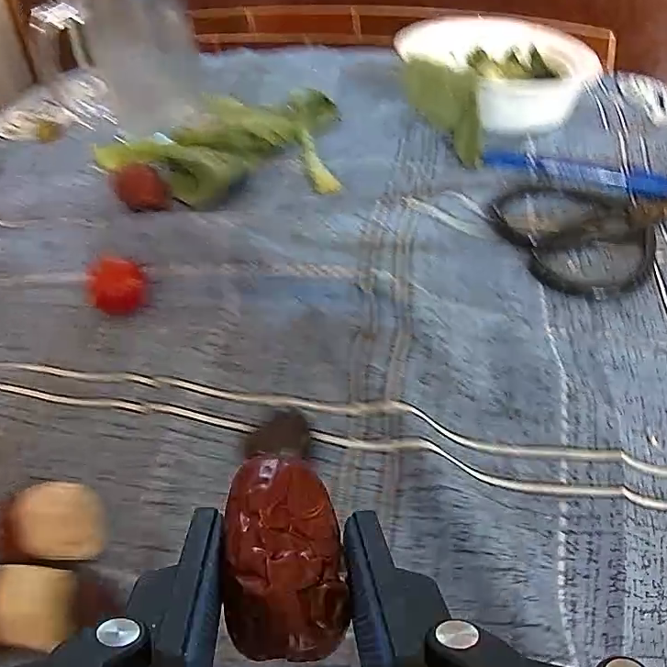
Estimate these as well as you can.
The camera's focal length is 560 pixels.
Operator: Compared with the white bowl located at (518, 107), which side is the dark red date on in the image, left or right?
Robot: left
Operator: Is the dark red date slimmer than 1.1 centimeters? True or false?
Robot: false
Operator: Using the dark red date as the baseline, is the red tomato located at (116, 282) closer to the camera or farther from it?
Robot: farther
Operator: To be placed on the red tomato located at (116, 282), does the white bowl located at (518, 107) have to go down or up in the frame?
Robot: down
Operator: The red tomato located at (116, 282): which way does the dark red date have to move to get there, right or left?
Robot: left
